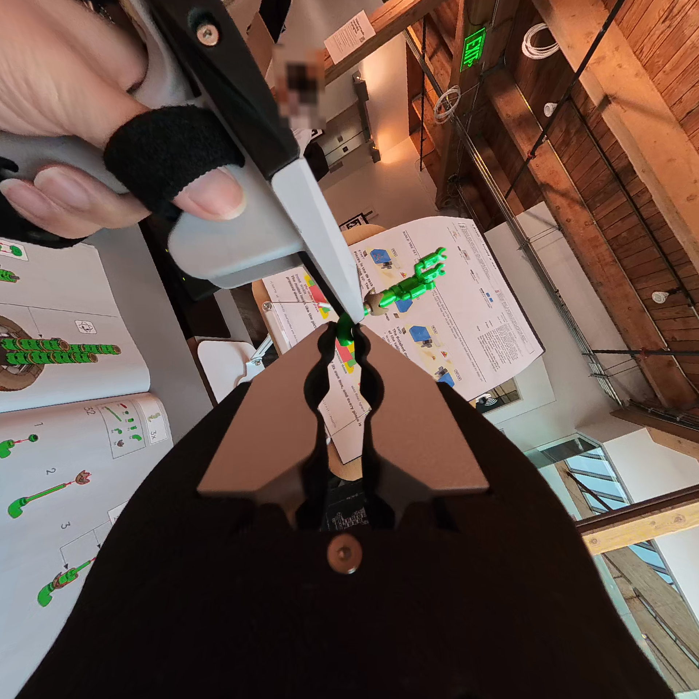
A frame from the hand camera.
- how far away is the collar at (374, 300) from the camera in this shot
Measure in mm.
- 143 mm
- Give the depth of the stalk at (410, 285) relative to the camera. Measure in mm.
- 143 mm
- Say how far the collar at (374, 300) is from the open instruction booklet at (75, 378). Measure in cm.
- 29.8 cm
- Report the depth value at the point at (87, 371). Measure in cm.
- 28.3 cm
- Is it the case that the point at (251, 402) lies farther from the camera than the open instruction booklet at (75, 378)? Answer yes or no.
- no
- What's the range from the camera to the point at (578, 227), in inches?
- 136.2 in
